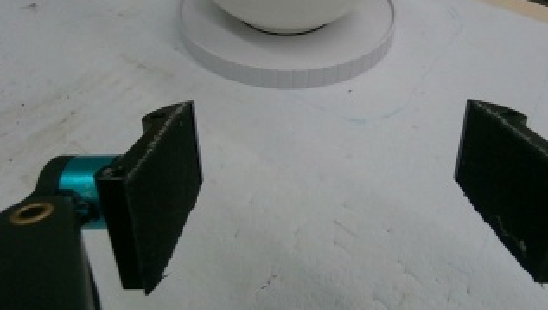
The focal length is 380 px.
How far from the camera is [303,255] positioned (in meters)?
0.17

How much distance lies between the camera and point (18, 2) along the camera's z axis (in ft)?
1.05

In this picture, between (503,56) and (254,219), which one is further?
(503,56)

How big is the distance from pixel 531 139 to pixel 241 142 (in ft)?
0.51

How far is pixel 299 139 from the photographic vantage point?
0.22m

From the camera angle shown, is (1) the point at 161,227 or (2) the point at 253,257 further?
(2) the point at 253,257

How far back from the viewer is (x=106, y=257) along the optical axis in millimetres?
174

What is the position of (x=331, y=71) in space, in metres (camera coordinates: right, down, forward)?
(0.037, -0.054, 0.241)

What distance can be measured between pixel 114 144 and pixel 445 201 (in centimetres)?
18.1

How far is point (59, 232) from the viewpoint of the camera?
0.218 ft

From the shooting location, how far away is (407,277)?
163mm

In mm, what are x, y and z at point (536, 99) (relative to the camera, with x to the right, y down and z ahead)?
(173, -36, 235)

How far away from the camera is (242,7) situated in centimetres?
23.3

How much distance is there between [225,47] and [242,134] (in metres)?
0.07

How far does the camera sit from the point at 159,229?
90mm

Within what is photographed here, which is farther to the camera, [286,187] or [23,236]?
[286,187]

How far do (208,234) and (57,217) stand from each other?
0.370 feet

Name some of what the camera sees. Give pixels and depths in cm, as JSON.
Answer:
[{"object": "stand", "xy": [296, 51], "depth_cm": 25.0}]
